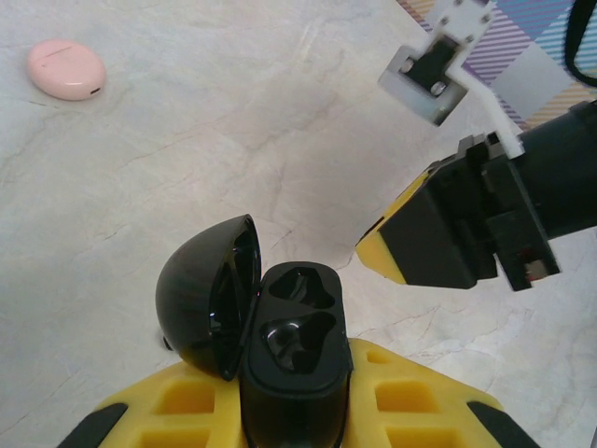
Q: How far are point (180, 152) and the black case at (297, 341) from each other, in mm?
A: Roughly 238 mm.
Q: Point (440, 65) is it farther from camera than the black case at (297, 341)?
A: Yes.
Q: Point (68, 128) from point (204, 144), distance, in mm?
A: Roughly 96 mm.
